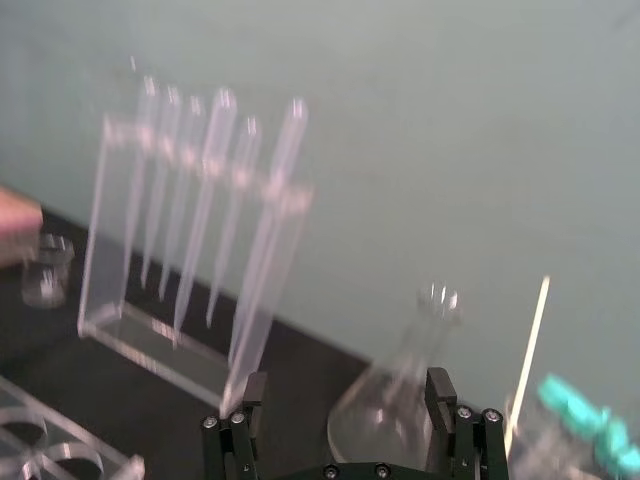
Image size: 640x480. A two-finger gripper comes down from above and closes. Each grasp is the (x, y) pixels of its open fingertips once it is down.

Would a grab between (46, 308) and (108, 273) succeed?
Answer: No

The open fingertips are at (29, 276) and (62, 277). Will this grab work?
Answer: No

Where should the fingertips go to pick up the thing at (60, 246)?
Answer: [[5, 277], [83, 277]]

